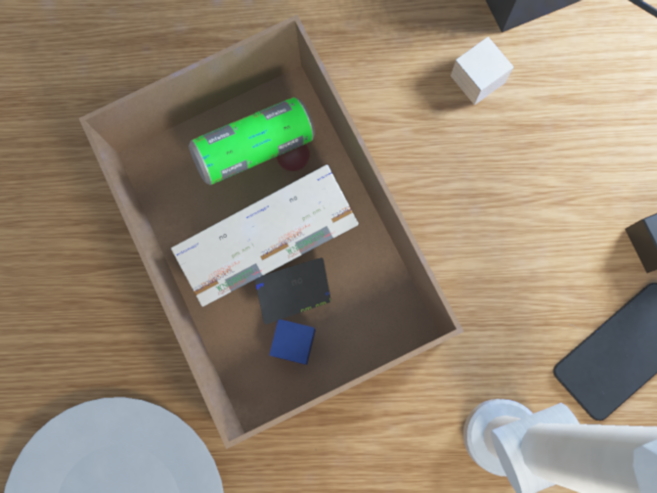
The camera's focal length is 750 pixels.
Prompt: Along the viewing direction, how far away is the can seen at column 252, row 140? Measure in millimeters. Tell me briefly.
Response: 806 mm or so.

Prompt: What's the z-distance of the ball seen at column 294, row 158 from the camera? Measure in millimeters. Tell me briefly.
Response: Estimated at 861 mm.

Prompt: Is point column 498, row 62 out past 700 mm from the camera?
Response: Yes

